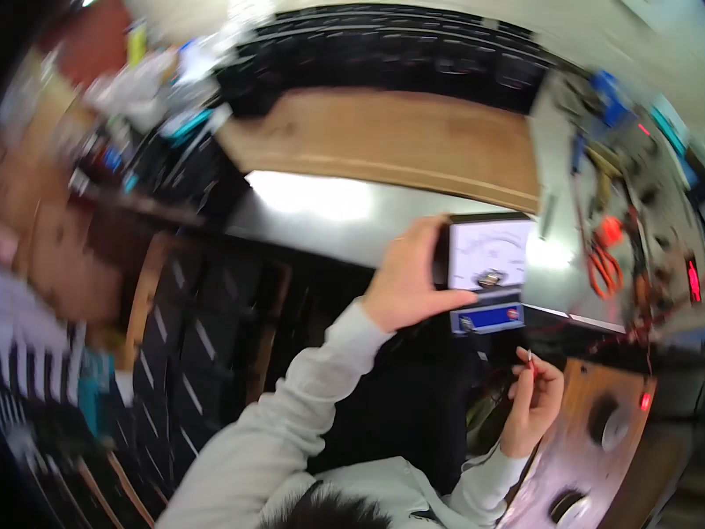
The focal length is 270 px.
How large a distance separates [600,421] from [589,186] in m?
0.466

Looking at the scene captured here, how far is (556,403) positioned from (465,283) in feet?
0.616

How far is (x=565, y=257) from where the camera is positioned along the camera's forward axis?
0.970 feet

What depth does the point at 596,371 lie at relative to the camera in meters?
0.326

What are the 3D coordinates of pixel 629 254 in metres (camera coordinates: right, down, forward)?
(0.483, -0.020, 0.285)

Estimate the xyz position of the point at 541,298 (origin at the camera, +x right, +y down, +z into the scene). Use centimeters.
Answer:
(24.1, 4.3, 28.4)

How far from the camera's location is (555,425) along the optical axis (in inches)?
12.70

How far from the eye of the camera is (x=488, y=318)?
277mm

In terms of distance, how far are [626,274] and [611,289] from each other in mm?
77

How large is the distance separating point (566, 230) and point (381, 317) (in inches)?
12.61

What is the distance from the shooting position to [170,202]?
1.343 ft

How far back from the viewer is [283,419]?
282mm

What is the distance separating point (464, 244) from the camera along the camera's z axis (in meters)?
0.252

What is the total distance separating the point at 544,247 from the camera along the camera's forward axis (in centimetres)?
30.6

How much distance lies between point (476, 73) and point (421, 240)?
379 millimetres

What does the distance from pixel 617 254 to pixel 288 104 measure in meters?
0.669

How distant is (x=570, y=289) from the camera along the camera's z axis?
0.923ft

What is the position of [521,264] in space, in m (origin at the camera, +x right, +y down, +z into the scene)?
(0.190, 0.000, 0.264)
